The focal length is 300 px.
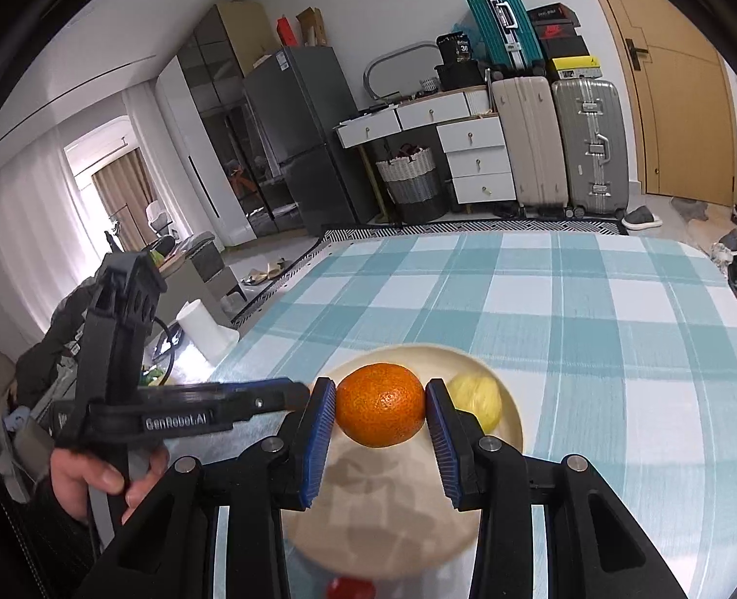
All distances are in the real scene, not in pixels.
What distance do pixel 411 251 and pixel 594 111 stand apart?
4.234 feet

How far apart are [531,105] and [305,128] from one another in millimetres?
1367

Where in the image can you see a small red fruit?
(351, 592)

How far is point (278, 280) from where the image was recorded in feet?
5.996

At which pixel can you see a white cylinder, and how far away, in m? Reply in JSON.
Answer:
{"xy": [206, 332], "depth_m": 0.586}

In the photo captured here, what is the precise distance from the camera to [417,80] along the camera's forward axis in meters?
1.544

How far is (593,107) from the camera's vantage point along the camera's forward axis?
84.3 cm

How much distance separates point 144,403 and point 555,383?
0.279 m

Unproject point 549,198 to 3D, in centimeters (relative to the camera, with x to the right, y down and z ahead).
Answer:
(93.0, -53.6, 127.9)

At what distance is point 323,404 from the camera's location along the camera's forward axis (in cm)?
9.8

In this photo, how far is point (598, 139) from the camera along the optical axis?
921 mm

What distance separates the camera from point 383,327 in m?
0.342

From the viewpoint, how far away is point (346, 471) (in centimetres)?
20.2

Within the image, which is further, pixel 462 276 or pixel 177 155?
pixel 177 155

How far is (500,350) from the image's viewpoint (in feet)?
0.829

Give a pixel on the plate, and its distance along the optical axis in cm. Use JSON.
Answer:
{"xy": [509, 417], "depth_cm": 17.5}

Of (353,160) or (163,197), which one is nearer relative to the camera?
(353,160)

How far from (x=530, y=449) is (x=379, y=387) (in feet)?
0.459

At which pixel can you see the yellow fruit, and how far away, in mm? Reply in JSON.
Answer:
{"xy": [477, 401], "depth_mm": 168}

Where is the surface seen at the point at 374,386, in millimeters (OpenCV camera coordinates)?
(2, 34, 113)

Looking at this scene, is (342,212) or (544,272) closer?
(544,272)
